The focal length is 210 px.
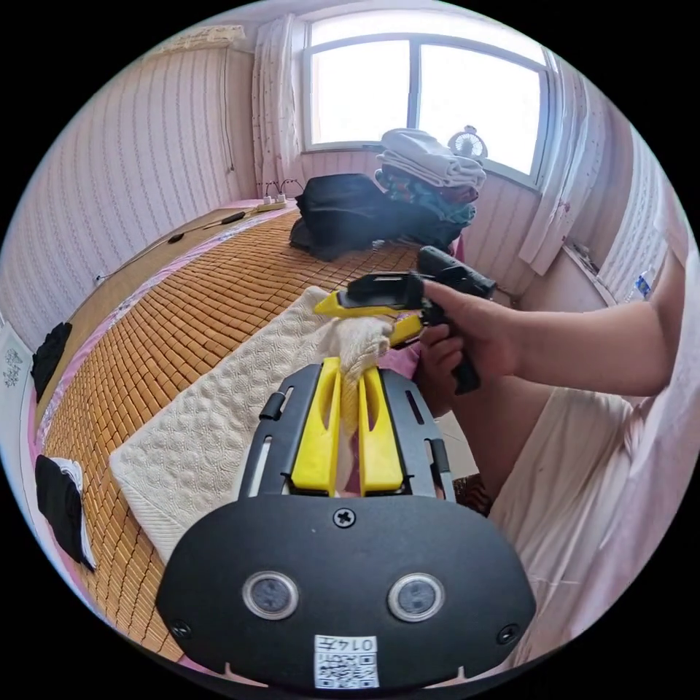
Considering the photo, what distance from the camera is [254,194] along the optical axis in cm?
158.1

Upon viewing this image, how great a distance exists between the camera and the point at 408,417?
0.083 metres

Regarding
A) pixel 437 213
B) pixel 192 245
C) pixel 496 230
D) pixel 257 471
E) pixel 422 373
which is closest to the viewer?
pixel 257 471

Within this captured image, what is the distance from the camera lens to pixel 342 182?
0.576 meters

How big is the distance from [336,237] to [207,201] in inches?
66.74

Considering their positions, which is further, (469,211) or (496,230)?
(496,230)

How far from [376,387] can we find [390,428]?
24 millimetres

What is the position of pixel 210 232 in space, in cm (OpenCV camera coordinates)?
(-81.4, -71.9, 87.8)

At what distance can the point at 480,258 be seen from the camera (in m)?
1.466

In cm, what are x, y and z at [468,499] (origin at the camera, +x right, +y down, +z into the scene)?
(21.8, 26.6, 29.2)

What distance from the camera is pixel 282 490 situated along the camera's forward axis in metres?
0.055

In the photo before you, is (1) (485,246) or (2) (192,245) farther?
(1) (485,246)

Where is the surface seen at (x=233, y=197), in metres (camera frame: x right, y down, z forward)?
(-1.139, -1.539, 1.410)

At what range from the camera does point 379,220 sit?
565 millimetres

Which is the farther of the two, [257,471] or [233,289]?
[233,289]

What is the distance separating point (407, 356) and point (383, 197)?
59.1 cm

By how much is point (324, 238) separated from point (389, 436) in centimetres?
65.3

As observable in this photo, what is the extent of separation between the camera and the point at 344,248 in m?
0.599

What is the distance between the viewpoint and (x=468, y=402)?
291 millimetres

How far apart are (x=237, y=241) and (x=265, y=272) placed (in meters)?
0.396

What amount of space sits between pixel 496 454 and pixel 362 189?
819 mm

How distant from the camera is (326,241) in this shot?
23.04 inches

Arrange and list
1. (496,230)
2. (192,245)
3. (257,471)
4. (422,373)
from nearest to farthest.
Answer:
(257,471)
(422,373)
(192,245)
(496,230)
